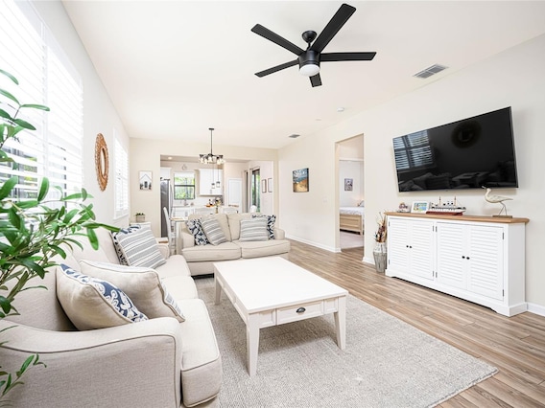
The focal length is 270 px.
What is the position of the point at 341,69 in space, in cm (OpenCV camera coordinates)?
(79, -155, 308)

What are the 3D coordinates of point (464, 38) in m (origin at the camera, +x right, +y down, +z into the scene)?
(1.84, -1.58, 2.55)

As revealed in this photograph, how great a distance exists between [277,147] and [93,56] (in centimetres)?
524

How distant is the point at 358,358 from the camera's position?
1.91 m

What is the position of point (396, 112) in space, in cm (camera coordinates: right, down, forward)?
(187, -138, 403)

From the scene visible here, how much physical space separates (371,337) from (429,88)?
3228 mm

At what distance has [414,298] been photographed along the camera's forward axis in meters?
3.02

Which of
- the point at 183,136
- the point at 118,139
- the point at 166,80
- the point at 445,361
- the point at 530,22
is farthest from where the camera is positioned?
the point at 183,136

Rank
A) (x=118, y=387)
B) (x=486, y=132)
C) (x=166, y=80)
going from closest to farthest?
(x=118, y=387) → (x=486, y=132) → (x=166, y=80)

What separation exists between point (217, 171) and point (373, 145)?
7.05m

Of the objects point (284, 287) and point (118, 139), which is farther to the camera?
point (118, 139)

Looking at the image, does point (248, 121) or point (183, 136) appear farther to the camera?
point (183, 136)

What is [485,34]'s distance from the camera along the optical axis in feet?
8.14

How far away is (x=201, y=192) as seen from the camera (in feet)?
33.2

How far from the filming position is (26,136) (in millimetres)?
1600

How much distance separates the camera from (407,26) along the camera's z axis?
7.68 feet

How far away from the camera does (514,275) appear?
2.59 metres

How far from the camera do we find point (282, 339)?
7.17ft

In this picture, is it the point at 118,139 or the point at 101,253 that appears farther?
the point at 118,139

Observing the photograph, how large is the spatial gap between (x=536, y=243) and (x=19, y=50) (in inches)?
168

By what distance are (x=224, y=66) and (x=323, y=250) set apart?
408 cm

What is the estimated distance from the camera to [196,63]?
9.71ft

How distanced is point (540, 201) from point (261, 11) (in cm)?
310
